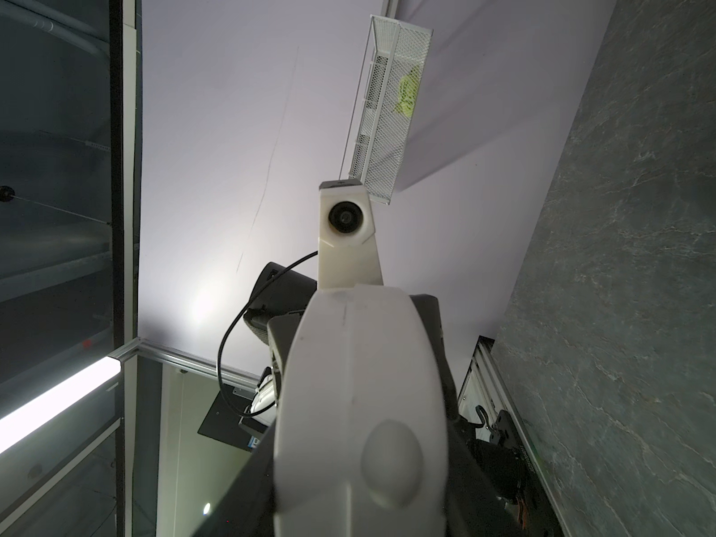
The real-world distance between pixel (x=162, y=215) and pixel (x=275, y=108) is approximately 39.5cm.
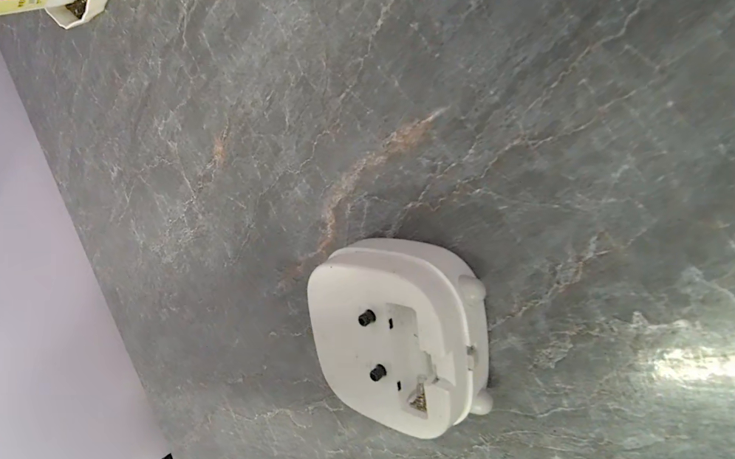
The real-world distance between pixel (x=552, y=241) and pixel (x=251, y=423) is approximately 34.2cm.
